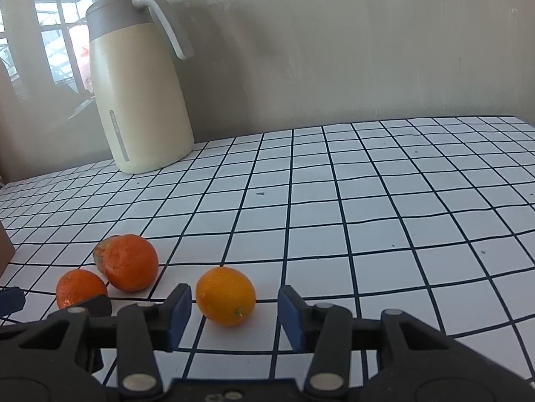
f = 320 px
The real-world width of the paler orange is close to 3.6cm.
